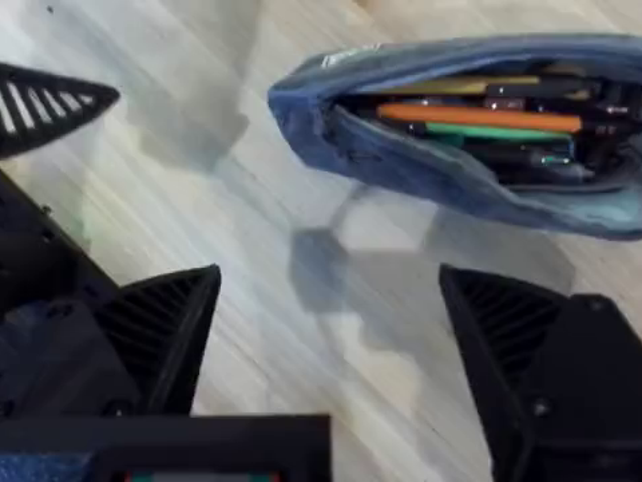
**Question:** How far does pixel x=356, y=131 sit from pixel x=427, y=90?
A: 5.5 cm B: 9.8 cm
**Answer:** A

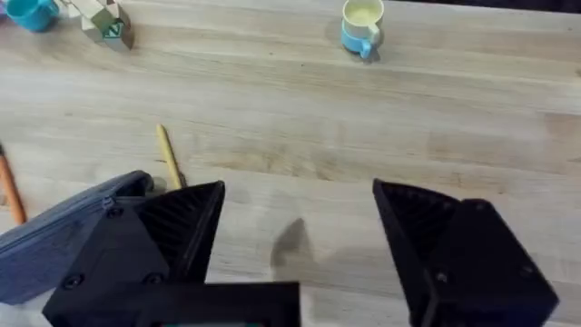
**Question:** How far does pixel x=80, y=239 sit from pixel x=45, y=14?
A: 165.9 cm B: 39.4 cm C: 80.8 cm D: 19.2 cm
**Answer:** B

